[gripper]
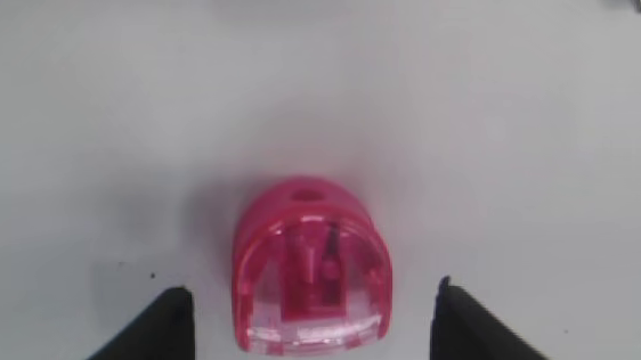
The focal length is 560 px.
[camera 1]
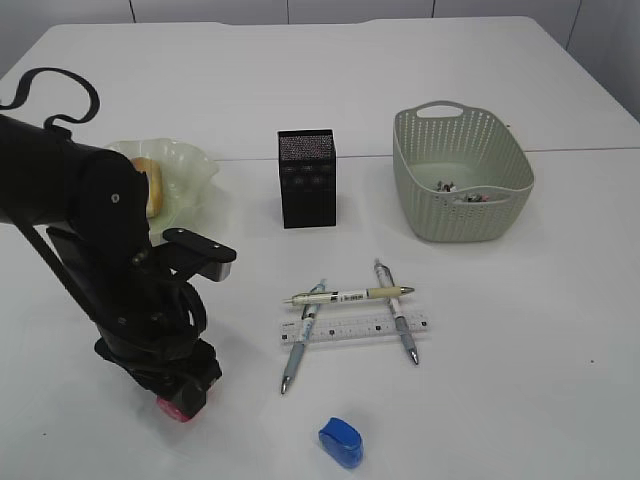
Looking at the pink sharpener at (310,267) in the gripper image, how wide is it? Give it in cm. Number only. 3.5
